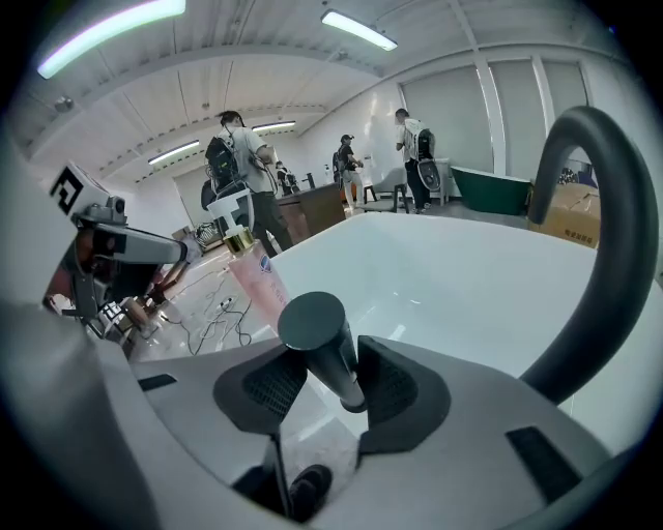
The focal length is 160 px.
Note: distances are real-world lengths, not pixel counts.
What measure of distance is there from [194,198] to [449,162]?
668.3 centimetres

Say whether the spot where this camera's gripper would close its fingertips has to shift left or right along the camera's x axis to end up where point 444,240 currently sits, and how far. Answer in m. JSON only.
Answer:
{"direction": "right", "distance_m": 0.480}

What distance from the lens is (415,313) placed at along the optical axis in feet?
2.30

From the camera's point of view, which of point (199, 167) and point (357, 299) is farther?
point (199, 167)

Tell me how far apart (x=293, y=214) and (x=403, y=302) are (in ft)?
4.15

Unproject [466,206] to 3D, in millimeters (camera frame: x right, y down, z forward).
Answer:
(2305, -892, 2096)

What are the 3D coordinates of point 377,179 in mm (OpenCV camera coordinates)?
(1159, -1975, 3565)

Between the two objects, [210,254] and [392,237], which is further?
[210,254]

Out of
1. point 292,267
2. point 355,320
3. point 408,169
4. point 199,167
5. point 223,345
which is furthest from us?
point 199,167

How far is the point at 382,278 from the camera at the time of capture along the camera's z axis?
33.61 inches

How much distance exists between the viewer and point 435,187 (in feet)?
6.54

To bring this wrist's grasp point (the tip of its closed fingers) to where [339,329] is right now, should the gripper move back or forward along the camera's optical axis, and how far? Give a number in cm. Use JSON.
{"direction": "back", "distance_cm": 3.4}

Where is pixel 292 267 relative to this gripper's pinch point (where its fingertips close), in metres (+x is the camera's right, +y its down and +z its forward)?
(-0.163, -0.015, 0.576)

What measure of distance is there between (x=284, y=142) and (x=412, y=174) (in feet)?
14.58

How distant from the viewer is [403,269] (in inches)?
29.64

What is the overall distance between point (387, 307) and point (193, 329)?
5.682ft

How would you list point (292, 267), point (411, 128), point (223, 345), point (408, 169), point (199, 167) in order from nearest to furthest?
point (292, 267), point (223, 345), point (411, 128), point (408, 169), point (199, 167)

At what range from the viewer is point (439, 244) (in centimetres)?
58.3

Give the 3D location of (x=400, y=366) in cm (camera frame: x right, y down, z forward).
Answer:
(3.6, 5.5, 6.7)

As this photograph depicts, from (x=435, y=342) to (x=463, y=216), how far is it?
2144 millimetres

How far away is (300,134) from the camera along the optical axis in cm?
460.3

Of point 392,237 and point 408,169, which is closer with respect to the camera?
point 392,237

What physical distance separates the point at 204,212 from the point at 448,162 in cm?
647.1

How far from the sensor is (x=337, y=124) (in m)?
3.54

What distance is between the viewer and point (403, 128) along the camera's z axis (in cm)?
173.3

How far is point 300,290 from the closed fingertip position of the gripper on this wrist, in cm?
60.8

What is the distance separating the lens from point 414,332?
0.62 metres
